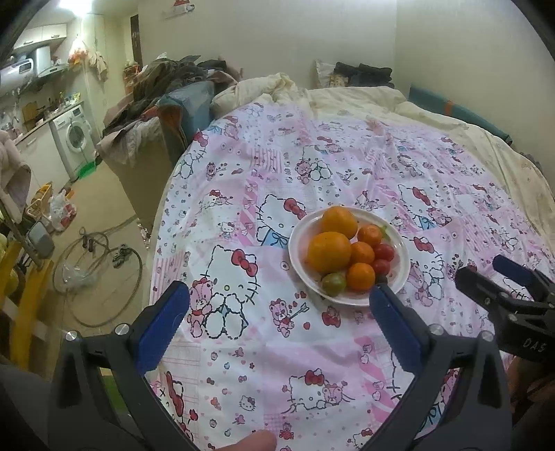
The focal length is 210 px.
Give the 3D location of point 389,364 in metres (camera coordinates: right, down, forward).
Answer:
(0.140, 0.179, 0.198)

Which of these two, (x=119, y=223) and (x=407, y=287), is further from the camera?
(x=119, y=223)

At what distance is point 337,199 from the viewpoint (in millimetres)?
414

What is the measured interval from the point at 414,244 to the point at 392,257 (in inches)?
3.02

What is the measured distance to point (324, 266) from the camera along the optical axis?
11.29 inches

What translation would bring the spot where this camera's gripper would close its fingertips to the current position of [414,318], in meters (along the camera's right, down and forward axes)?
(0.056, 0.005, -0.062)

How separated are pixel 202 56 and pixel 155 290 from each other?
146.5 centimetres

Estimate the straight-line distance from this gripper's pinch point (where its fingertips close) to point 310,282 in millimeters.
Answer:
159

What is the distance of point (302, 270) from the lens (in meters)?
0.294

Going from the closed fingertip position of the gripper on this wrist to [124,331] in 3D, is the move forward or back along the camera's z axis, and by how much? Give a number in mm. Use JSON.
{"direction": "back", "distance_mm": 72}

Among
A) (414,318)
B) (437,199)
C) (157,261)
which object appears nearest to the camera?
(414,318)

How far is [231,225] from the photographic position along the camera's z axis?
0.342 metres

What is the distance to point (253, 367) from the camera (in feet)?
0.647

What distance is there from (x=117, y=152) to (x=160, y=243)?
49.4 centimetres

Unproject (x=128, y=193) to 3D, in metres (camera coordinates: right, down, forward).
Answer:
(-0.659, -0.129, 0.767)

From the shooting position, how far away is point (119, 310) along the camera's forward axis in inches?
27.19

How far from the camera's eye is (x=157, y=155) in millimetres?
643

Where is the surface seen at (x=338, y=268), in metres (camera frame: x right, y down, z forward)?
(0.083, 0.064, 0.286)

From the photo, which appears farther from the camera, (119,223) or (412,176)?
(119,223)

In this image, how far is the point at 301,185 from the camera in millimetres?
455

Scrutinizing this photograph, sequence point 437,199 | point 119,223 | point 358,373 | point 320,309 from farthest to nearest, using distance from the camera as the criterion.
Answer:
point 119,223 → point 437,199 → point 320,309 → point 358,373

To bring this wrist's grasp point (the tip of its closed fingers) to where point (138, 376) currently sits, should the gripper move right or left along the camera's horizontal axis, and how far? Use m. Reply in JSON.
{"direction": "left", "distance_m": 0.041}

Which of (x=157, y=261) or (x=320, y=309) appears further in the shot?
(x=157, y=261)

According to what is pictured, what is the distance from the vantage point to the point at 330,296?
10.13 inches

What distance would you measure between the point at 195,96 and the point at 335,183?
1.405ft

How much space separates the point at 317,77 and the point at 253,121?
116.0cm

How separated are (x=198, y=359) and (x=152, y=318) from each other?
17.4 centimetres
